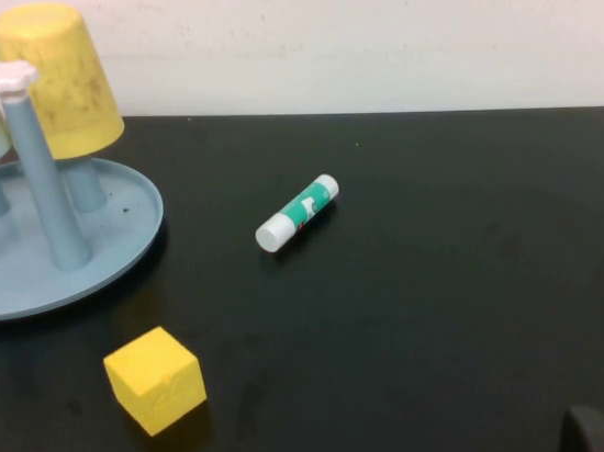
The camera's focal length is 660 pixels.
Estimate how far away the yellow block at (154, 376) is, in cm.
34.1
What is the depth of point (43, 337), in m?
0.396
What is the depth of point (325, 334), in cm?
39.8
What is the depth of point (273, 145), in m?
0.570
